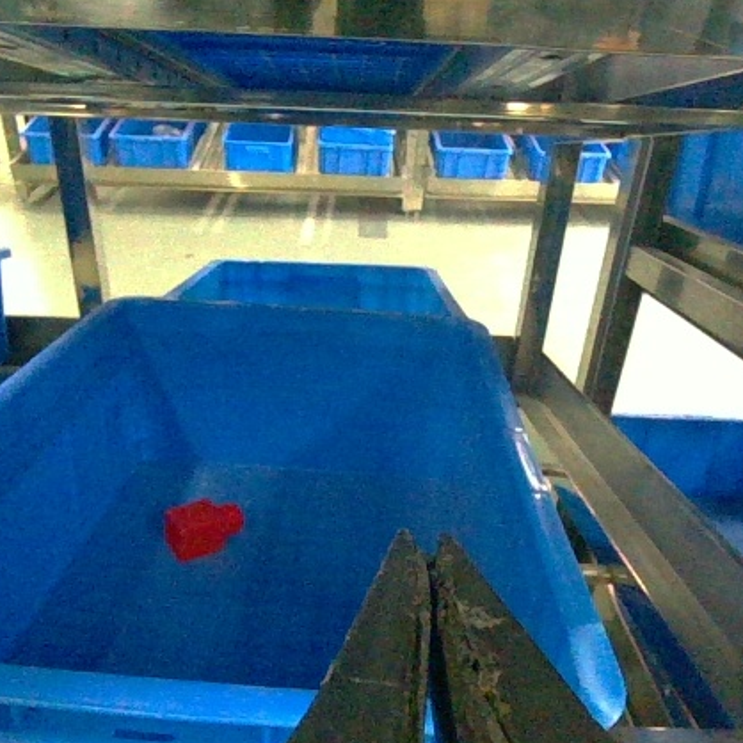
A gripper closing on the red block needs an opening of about 44 millimetres.
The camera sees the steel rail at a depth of 819 millimetres.
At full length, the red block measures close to 65 millimetres.
